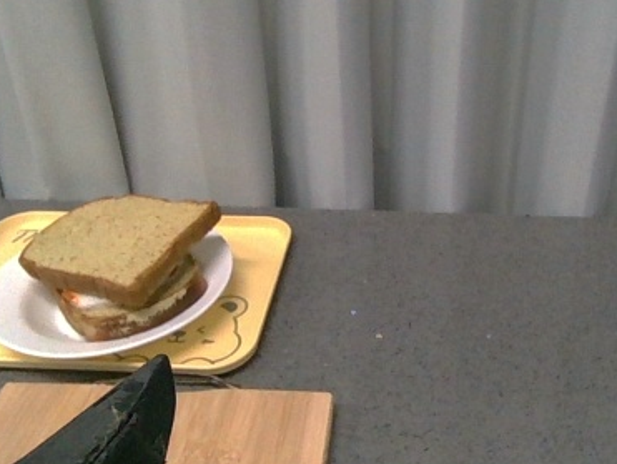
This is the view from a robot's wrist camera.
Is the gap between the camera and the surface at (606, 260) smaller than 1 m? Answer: Yes.
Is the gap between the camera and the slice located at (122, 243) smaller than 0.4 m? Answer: No.
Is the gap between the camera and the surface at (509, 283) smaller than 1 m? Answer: Yes.
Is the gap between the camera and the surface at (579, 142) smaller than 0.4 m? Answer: No.
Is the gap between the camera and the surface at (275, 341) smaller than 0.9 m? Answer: Yes.
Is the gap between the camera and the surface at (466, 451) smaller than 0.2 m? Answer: No.
